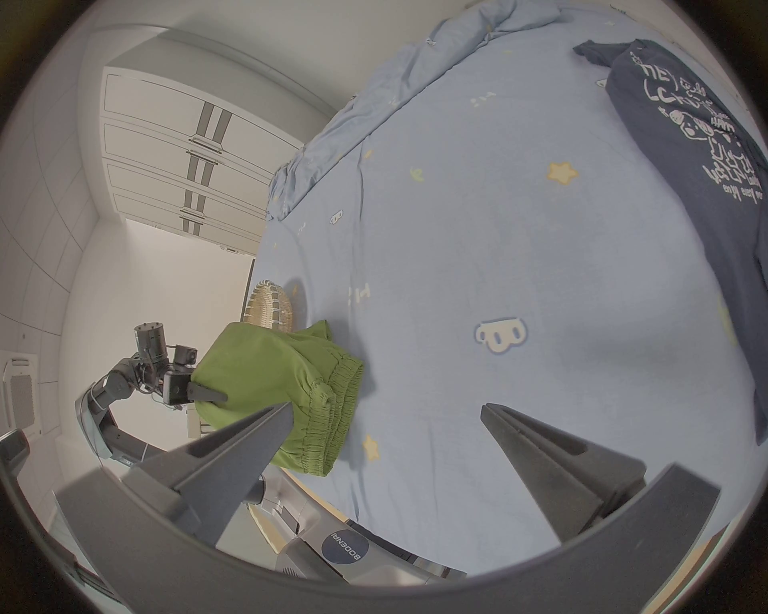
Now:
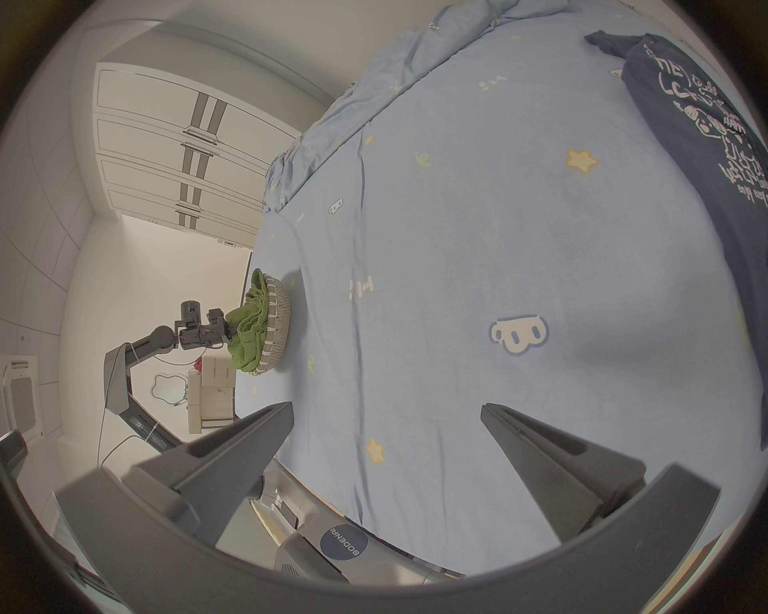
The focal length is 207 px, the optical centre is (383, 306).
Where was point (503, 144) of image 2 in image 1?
[490, 159]
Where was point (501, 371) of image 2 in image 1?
[485, 370]
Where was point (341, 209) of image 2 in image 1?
[341, 220]
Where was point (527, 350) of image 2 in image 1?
[508, 350]
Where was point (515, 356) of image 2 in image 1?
[498, 355]
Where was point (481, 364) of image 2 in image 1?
[466, 363]
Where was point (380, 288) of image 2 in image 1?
[376, 294]
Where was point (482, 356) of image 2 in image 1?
[467, 356]
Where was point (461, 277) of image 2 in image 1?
[449, 284]
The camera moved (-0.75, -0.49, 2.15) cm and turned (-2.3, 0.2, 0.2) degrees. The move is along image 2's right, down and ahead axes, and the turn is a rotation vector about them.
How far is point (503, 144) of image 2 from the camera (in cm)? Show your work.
Match in image 1: (490, 159)
Lens distortion: too large to triangulate
Depth by eye ~ 19.8 cm
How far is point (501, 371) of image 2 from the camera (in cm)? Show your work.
Match in image 1: (485, 370)
Lens distortion: too large to triangulate
Depth by eye ~ 17.1 cm
